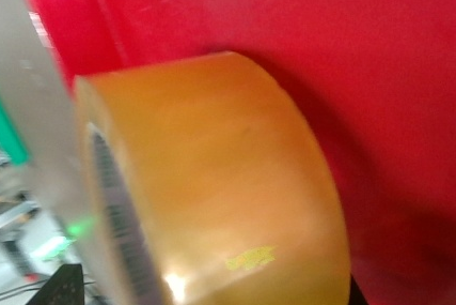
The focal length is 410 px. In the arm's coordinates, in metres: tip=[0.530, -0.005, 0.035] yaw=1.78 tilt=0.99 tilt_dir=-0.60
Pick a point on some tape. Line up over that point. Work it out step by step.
Tape: at (224, 231)
Where the gripper would land: (209, 276)
Gap right in the image ≈ 0.025 m
Gap up in the image ≈ 0.071 m
Image right, in the arm's axes = (cos(yaw), sin(yaw)) = (cos(1.78), sin(1.78)) = (-0.208, 0.978)
Image up, in the arm's axes = (-sin(yaw), cos(yaw)) = (-0.978, -0.208)
Move = gap right × image right + gap up × image up = 0.025 × (-0.208, 0.978) + 0.071 × (-0.978, -0.208) = (-0.075, 0.010) m
Goal = tip + move = (0.530, -0.005) + (-0.075, 0.010) = (0.455, 0.005) m
Length of the move = √((-0.075)² + 0.010²) = 0.076 m
Lined up already (within 0.02 m)? 0.076 ≥ 0.02, so no
